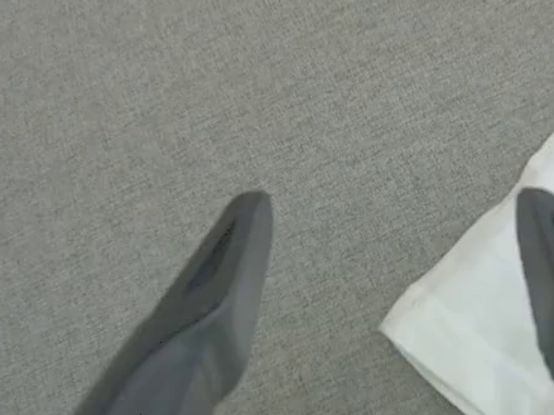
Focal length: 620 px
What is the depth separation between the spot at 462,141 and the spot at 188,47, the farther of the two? Approximately 4.4 cm
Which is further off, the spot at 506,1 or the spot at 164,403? The spot at 506,1
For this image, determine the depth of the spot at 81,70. Approximately 25.6 cm
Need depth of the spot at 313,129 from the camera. Approximately 21.6 cm
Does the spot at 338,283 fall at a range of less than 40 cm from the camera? Yes
